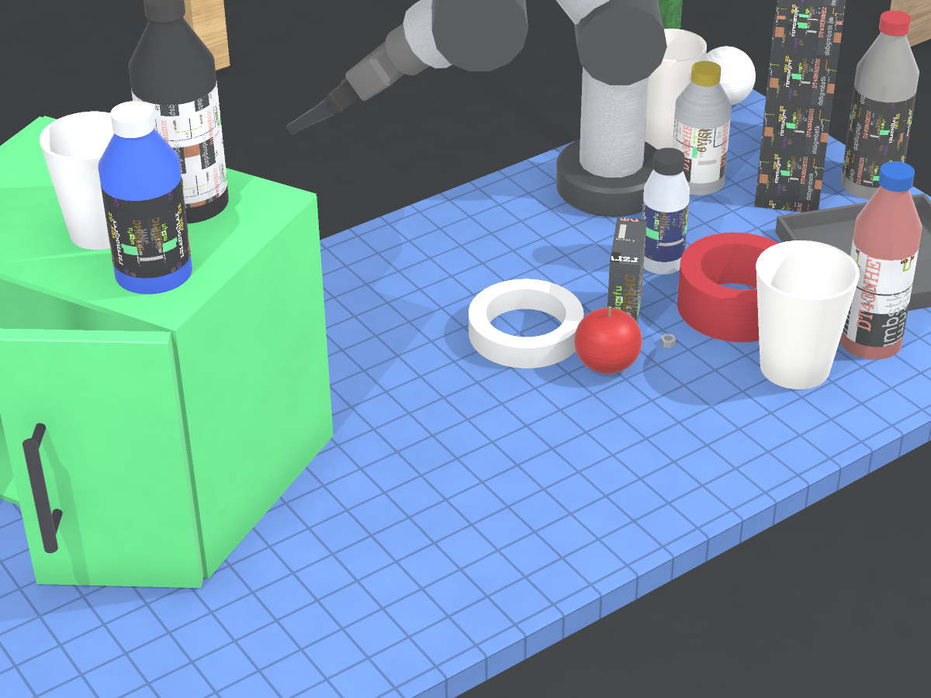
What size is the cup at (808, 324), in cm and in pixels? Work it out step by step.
Real span ≈ 13.5 cm
Edge pixels: (808, 240), (808, 388)
Span in the image = 388 − 240 = 148 px
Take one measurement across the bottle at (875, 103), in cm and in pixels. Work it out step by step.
Real span ≈ 6.2 cm
Edge pixels: (851, 100), (913, 109)
Span in the image = √((913 − 851)² + (109 − 100)²) = 63 px
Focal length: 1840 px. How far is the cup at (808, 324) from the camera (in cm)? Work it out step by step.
Distance from the camera = focal length × real span / span in the image = 1840 × 13.5 / 148 = 167.8 cm
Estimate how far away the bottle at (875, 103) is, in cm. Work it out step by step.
Distance from the camera = focal length × real span / span in the image = 1840 × 6.2 / 63 = 181.1 cm
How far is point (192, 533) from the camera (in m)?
1.46
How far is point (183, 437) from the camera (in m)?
1.41
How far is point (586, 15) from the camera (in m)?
1.80
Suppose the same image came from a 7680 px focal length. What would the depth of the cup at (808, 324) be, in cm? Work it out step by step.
Distance from the camera = focal length × real span / span in the image = 7680 × 13.5 / 148 = 700.5 cm
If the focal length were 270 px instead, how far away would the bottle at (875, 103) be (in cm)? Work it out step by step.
Distance from the camera = focal length × real span / span in the image = 270 × 6.2 / 63 = 26.6 cm
